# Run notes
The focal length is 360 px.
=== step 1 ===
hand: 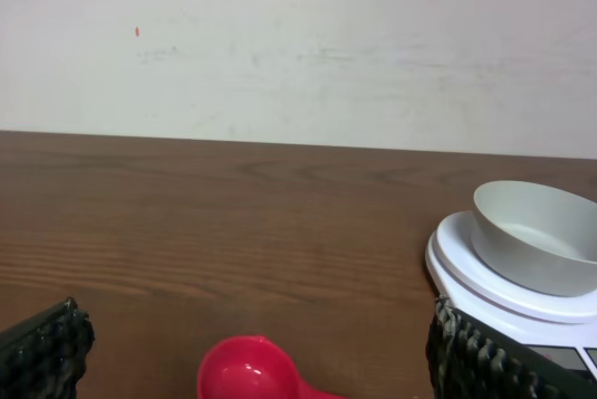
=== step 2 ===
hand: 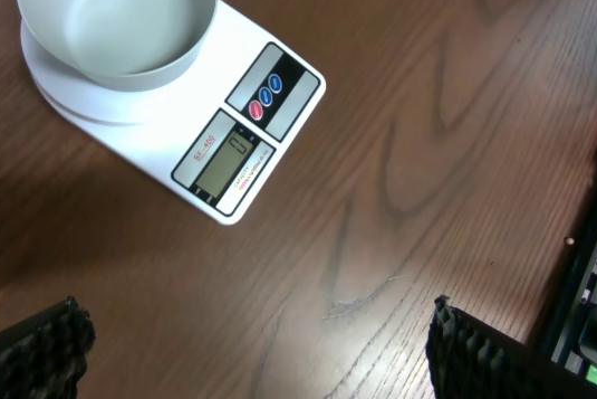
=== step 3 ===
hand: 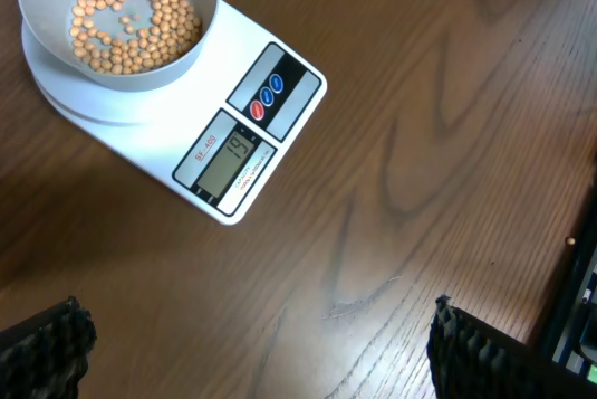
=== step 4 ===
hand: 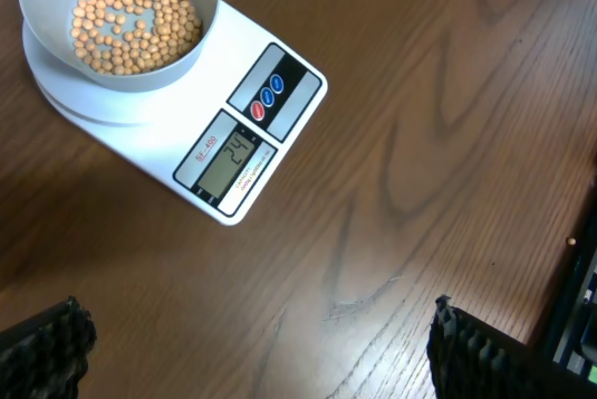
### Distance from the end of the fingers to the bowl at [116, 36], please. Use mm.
238

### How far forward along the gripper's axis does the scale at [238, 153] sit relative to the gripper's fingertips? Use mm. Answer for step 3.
198

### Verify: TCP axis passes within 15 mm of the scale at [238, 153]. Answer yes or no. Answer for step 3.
no

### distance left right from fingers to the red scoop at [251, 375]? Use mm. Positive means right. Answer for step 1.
-8

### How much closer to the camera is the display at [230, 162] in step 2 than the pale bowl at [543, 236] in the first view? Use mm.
62

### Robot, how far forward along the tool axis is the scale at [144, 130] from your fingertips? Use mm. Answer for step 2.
193

